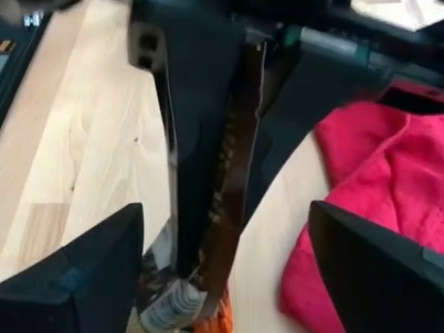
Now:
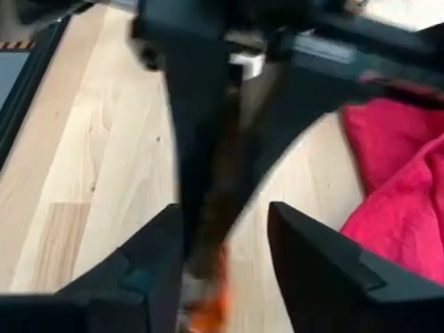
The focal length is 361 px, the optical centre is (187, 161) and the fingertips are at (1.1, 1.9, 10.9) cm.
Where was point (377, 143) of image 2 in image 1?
[342, 141]
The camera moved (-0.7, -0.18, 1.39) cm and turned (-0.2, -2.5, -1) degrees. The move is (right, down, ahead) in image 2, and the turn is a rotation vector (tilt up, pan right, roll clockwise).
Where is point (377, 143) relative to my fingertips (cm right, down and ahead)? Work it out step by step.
Match in image 1: (342, 141)
Lens distortion: small
Without the rotation = (342, 141) rotated by (0.2, 2.5, 1) degrees = (361, 142)
Disparity in x = 361 − 377 = -16 px
Pixels from centre = 361 − 187 = 174 px
Depth = (focal length × move right − pixels from centre × move ahead) ÷ disparity = (361 × (-0.7) − 174 × 1.39) ÷ (-16) = (-252.7 − 241.86) ÷ (-16) = -494.56 ÷ (-16) = 30.9 cm
Right of the camera = (x − centre x) × depth ÷ focal length = (377 − 187) × 30.9 ÷ 361 = 16.3 cm
Down from the camera = (y − centre y) × depth ÷ focal length = (143 − 161) × 30.9 ÷ 361 = -1.5 cm
Offset = (right, down, depth) − fingertips = (16.3, -1.5, 30.9) − (1.1, 1.9, 10.9) = (15.2, -3.4, 20.0) cm
Is that point where the fingertips would close? no
